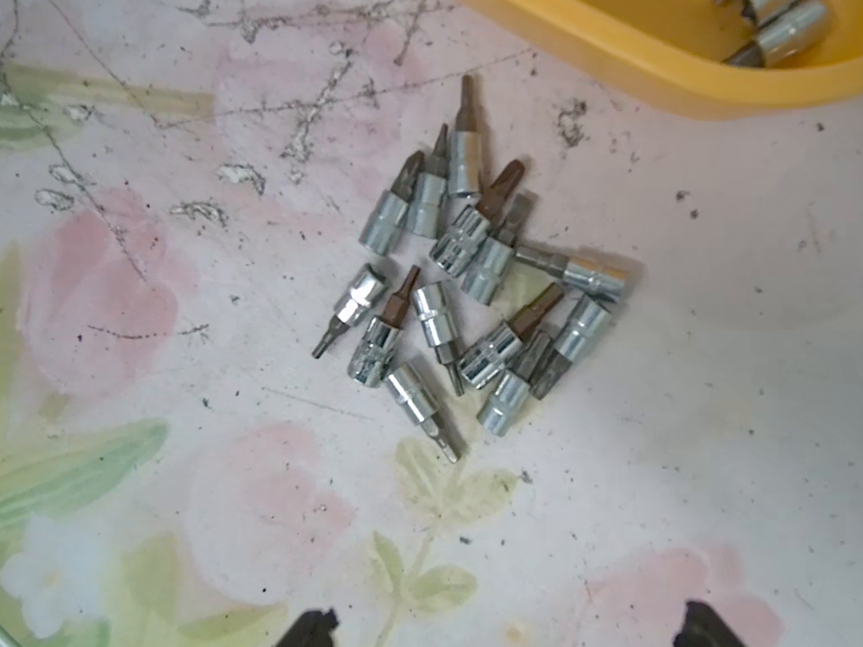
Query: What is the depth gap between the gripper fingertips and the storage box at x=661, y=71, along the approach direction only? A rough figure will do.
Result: Approximately 5 cm.
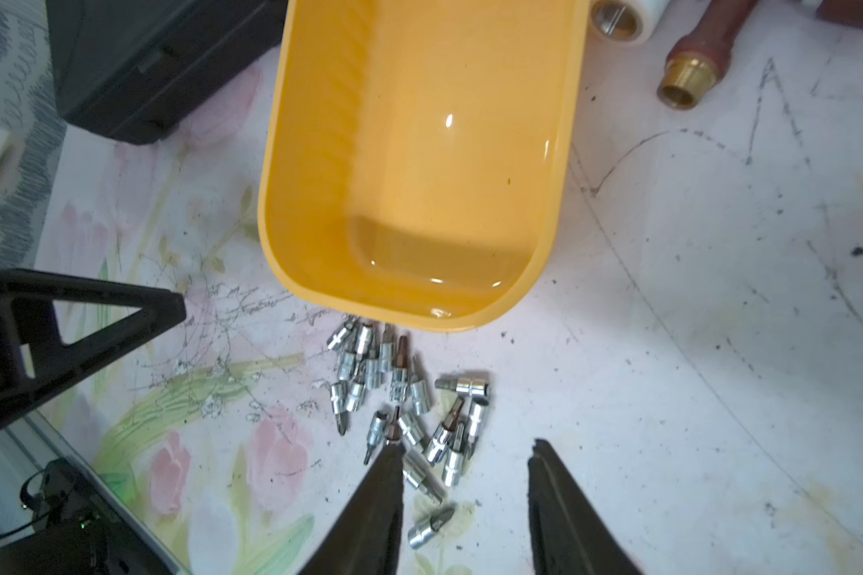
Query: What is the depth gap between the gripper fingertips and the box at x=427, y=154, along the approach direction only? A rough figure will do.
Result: Approximately 17 cm.
